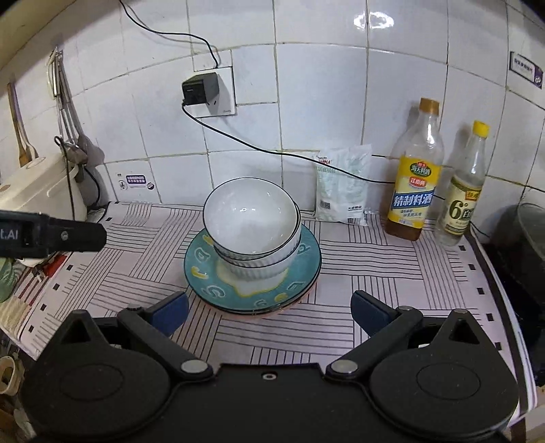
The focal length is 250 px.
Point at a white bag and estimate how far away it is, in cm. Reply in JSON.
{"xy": [341, 194], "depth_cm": 44.0}
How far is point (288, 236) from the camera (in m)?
0.31
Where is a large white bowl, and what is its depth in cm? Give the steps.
Pixel: (250, 217)
Edge pixels: (209, 235), (291, 199)
Size in the image = √((291 − 209)² + (235 − 199)²) = 90 px
Physical size ≈ 11.9 cm
Depth = focal length × physical size ÷ size in the image = 250 × 11.9 ÷ 90 = 33.1 cm
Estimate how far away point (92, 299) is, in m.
0.37
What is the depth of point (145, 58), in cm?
36.3
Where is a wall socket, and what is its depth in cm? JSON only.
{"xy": [224, 105], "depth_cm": 41.5}
